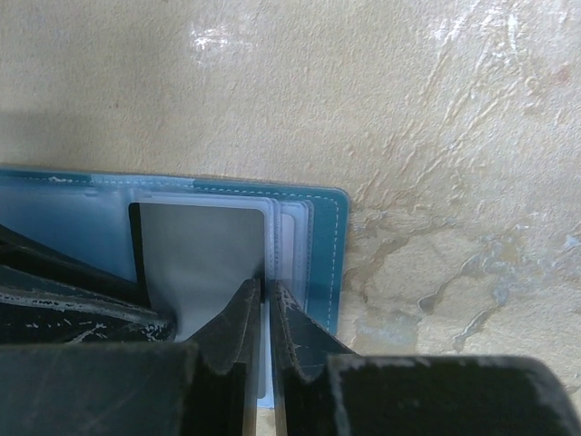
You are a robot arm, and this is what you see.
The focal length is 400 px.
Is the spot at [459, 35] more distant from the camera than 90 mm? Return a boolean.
True
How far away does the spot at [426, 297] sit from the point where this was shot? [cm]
About 15.1 cm
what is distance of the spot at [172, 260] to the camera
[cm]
About 15.8 cm
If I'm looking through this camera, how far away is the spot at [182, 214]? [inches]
About 6.0 in
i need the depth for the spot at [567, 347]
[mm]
About 148 mm
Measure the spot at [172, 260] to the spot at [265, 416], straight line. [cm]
About 9.0 cm
